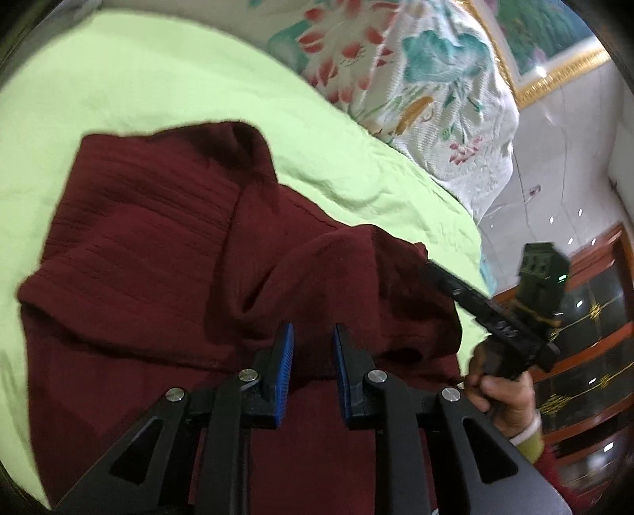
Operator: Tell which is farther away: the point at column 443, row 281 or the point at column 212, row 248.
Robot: point at column 443, row 281
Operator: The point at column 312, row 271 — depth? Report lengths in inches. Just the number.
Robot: 6.4
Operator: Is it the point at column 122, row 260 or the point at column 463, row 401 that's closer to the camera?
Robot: point at column 463, row 401
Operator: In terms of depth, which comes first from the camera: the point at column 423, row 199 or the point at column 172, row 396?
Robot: point at column 172, row 396
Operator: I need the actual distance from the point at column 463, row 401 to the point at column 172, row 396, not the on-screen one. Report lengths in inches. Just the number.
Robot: 3.8
